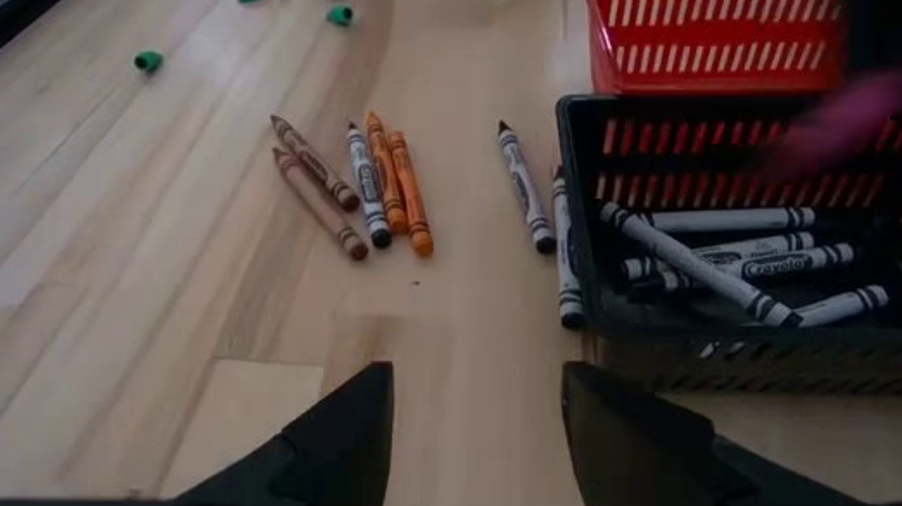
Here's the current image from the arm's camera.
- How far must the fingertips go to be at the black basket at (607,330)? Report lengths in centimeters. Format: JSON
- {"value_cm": 5.2}
